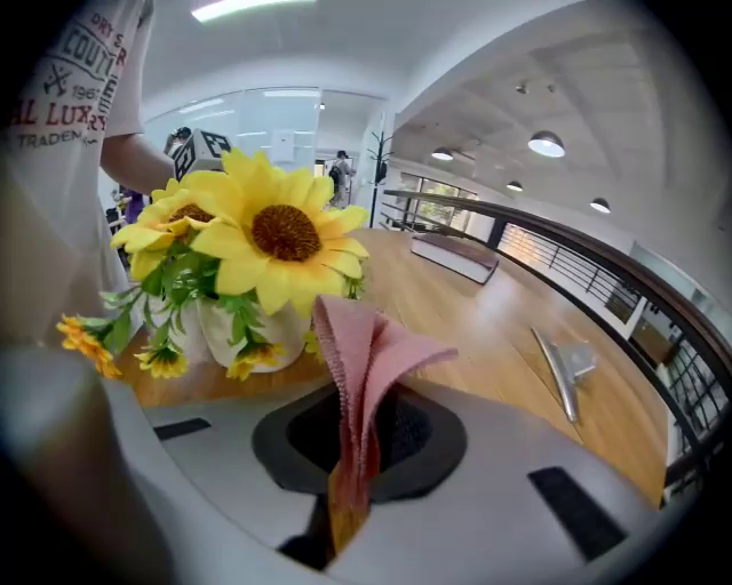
Input: Roughly how far is the spot at 253,430 from the spot at 272,154 in the actual scene? A rough figure will do.
Output: About 2799mm.
Input: Estimate the camera's range to the spot at 257,280. A rough figure will do.
Output: I'd estimate 69mm.
Input: Which of the spot at 472,291 and the spot at 272,154 is at the greater distance from the camera?
Output: The spot at 272,154 lies farther out.
